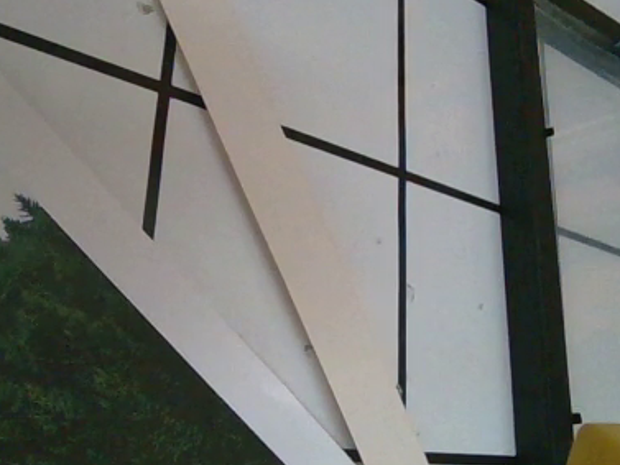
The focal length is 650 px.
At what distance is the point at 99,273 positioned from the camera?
0.16 m

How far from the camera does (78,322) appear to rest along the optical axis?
15.5cm

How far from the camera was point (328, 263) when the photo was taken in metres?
0.21

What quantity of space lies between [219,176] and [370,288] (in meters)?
0.07

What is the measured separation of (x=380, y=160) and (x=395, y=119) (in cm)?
2.1

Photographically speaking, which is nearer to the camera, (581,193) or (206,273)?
(206,273)

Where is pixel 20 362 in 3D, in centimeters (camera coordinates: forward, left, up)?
(14.5, 6.7, -3.0)

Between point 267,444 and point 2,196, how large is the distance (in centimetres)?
9.9

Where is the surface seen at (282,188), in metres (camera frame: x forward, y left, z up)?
(0.207, 0.009, 0.014)

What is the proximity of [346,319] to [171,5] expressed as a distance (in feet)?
0.37

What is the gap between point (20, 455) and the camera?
141 millimetres

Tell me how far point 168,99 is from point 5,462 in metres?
0.10

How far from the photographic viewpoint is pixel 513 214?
0.28 m

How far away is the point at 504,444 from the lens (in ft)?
0.83

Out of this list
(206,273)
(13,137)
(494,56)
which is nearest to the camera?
(13,137)

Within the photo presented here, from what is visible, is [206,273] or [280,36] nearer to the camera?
[206,273]

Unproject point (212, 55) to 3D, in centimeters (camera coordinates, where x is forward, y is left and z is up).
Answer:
(19.9, 3.0, 5.5)

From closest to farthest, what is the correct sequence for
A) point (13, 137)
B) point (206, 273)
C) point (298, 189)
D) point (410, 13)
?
point (13, 137) → point (206, 273) → point (298, 189) → point (410, 13)

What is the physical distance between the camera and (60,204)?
0.16 m

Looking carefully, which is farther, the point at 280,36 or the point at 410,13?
the point at 410,13

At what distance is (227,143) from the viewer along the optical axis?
197 millimetres

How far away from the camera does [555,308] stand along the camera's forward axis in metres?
0.27
